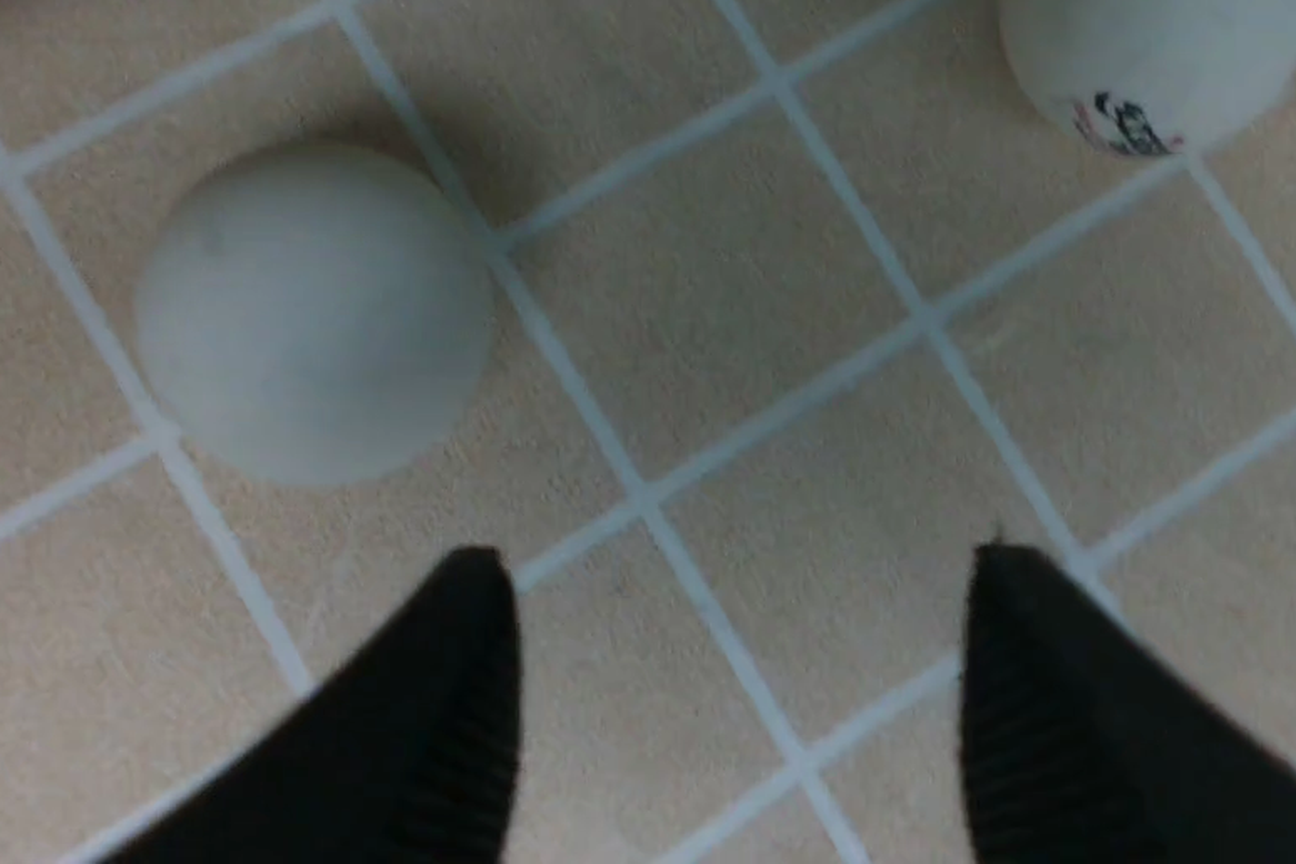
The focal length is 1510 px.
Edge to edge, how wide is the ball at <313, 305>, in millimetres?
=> 37 mm
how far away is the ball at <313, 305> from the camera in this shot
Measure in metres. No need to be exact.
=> 0.16 m
